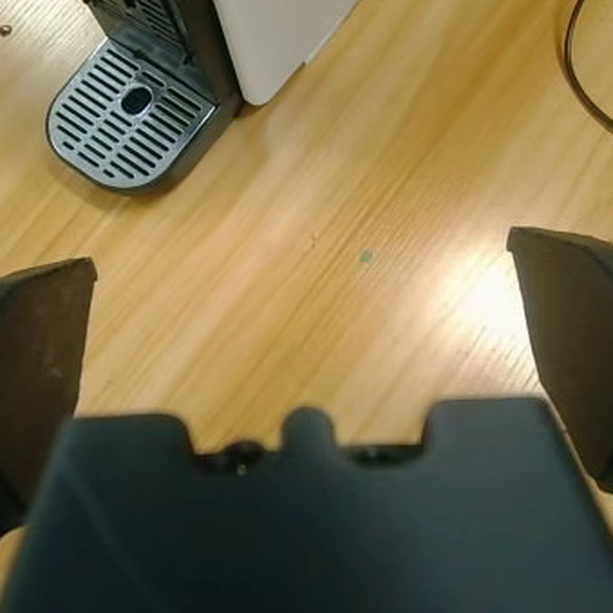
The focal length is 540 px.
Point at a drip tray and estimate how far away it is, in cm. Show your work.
Location: (131, 127)
Opposite edges: (67, 84), (190, 166)
Apparent size = sqrt((190 - 67)**2 + (166 - 84)**2) = 148 px
Actual size ~ 8.5 cm
Depth = focal length * actual size / apparent size = 540 * 8.5 / 148 = 31.0 cm
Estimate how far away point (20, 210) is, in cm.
32.4
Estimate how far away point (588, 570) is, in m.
0.04
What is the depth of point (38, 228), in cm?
32.1
